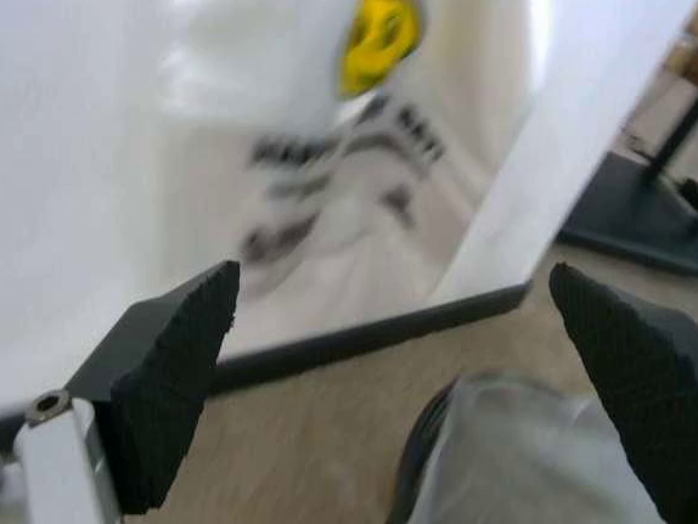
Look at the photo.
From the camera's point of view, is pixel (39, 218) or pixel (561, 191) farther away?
pixel (561, 191)
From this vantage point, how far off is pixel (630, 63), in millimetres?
533 millimetres
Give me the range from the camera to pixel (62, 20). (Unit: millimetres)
269 millimetres
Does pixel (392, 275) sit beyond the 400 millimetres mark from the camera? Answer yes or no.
yes
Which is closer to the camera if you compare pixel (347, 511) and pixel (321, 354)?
pixel (347, 511)
